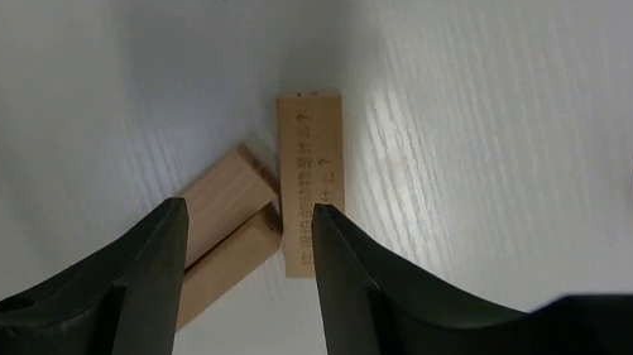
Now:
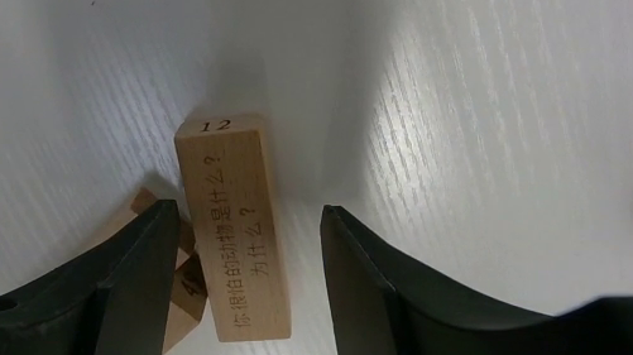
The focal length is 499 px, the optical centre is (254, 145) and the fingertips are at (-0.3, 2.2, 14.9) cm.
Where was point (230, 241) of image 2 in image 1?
[308, 187]
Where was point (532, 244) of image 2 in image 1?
[547, 218]
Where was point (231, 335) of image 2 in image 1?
[297, 271]
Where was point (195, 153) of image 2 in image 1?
[290, 111]
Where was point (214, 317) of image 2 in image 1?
[284, 254]
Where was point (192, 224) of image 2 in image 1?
[278, 172]
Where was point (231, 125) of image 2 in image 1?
[319, 93]
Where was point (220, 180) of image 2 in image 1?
[307, 134]
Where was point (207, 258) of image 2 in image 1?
[288, 200]
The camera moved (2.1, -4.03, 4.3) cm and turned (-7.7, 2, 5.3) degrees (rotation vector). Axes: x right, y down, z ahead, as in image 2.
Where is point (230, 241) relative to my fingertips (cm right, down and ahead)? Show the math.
Same point in image 1: (308, 187)
Lens distortion: small
Corrected for the turn = (308, 187) rotated by (7.7, -2, -5.3) degrees = (291, 116)
Disparity in y = 116 - 241 = -125 px
Pixels from centre = 116 - 145 = -29 px
Depth = (focal length × move down - pixels from centre × move ahead) / disparity = (499 × (-4.03) - (-29) × 4.3) / (-125) = (-2010.97 - (-124.7)) / (-125) = -1886.27 / (-125) = 15.1 cm
Right of the camera = (x - centre x) × depth / focal length = (230 - 254) × 15.1 / 499 = -0.7 cm
Down from the camera = (y - centre y) × depth / focal length = (241 - 145) × 15.1 / 499 = 2.9 cm
From the fingertips = (right, down, depth) - fingertips = (-0.7, 2.9, 15.1) - (-0.3, 2.2, 14.9) = (-0.4, 0.7, 0.2) cm
Between the fingers? yes
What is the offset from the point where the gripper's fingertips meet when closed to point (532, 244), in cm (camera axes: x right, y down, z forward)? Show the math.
Same point in image 1: (547, 218)
Lens distortion: small
Corrected for the turn = (547, 218) rotated by (7.7, -2, -5.3) degrees = (524, 124)
Disparity in y = 124 - 244 = -120 px
Pixels from centre = 124 - 145 = -21 px
Depth = (focal length × move down - pixels from centre × move ahead) / disparity = (499 × (-4.03) - (-21) × 4.3) / (-120) = (-2010.97 - (-90.3)) / (-120) = -1920.67 / (-120) = 16.0 cm
Right of the camera = (x - centre x) × depth / focal length = (532 - 254) × 16.0 / 499 = 8.9 cm
Down from the camera = (y - centre y) × depth / focal length = (244 - 145) × 16.0 / 499 = 3.2 cm
From the fingertips = (right, down, depth) - fingertips = (8.9, 3.2, 16.0) - (-0.3, 2.2, 14.9) = (9.2, 1.0, 1.1) cm
Between the fingers? no
